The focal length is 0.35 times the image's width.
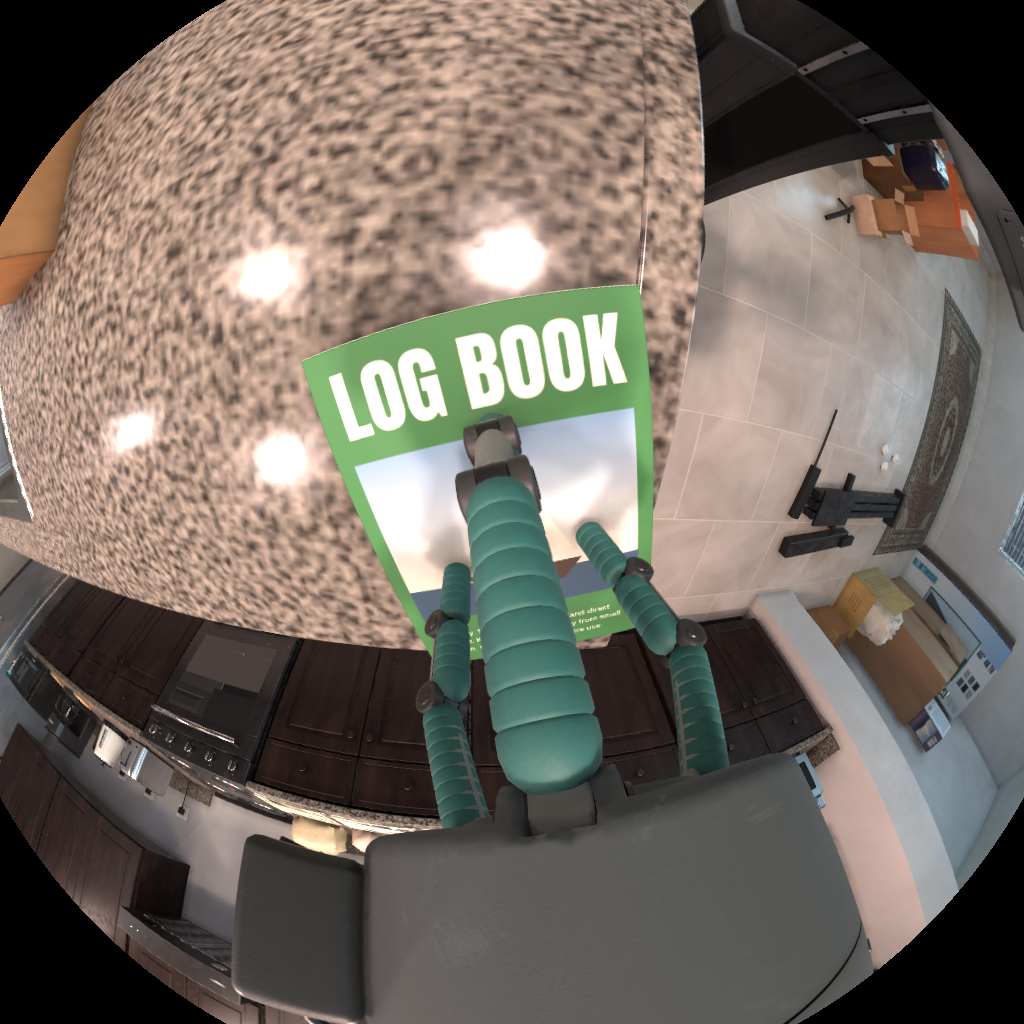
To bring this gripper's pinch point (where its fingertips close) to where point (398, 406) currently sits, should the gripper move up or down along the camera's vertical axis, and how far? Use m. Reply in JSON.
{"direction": "up", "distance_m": 0.056}

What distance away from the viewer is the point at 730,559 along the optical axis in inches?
58.40

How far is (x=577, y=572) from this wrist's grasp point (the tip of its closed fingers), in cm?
5.4

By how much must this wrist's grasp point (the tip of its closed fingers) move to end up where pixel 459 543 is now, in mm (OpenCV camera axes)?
(-34, 10, 15)

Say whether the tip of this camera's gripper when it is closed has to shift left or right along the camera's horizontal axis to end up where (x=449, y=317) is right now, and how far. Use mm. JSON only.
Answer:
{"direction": "left", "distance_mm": 32}

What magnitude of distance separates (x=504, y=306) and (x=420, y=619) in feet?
0.618

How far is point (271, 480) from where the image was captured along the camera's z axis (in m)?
0.189

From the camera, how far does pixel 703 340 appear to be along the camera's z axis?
3.224ft

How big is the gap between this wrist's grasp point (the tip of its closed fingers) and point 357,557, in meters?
0.121

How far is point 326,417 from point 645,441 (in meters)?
0.158

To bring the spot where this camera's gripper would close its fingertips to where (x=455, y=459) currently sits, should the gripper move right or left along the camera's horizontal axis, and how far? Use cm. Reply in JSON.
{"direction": "left", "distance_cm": 3.2}

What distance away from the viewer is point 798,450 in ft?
3.962

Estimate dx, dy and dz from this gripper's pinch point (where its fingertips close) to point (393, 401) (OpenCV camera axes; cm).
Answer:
(-5.9, -5.8, -2.6)

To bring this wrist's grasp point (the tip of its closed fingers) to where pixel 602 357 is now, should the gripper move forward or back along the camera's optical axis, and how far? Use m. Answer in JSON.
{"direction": "back", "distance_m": 0.030}

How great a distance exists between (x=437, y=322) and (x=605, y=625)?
0.699 ft

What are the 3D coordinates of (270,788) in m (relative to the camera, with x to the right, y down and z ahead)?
(-0.785, 0.899, 0.703)

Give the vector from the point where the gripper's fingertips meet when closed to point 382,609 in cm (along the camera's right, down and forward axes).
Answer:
(-10.2, 6.6, 7.1)

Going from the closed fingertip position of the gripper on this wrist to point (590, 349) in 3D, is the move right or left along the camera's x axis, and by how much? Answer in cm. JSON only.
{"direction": "right", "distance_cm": 3.0}

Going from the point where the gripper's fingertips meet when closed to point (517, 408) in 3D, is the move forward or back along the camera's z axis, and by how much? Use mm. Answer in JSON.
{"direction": "back", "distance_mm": 20}

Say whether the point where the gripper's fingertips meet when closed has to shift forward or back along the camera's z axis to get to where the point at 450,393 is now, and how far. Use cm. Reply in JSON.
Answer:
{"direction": "back", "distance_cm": 2.5}
